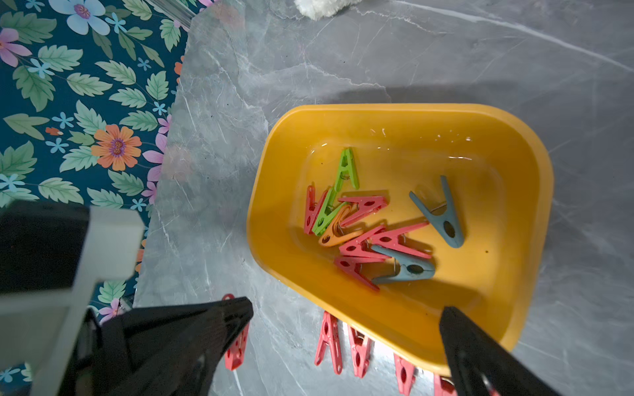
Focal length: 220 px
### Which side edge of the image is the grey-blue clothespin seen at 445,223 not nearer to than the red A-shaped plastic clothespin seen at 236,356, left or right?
left

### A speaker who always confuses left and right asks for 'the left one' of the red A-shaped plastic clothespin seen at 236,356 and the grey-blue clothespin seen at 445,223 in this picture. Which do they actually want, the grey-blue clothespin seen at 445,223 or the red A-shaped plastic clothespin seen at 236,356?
the grey-blue clothespin

